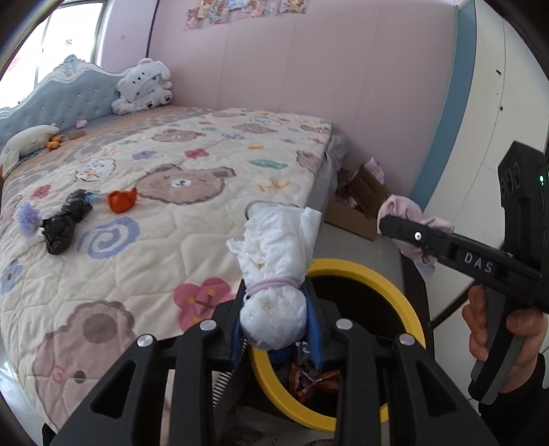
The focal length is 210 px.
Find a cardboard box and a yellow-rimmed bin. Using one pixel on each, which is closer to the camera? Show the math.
Cardboard box: pixel (340, 215), depth ~ 139.3 cm
Yellow-rimmed bin: pixel (364, 296), depth ~ 35.1 cm
Comparison: 35.1 < 139.3
Closer: yellow-rimmed bin
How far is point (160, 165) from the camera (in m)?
0.489
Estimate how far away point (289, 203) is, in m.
0.424
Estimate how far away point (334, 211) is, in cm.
139.9
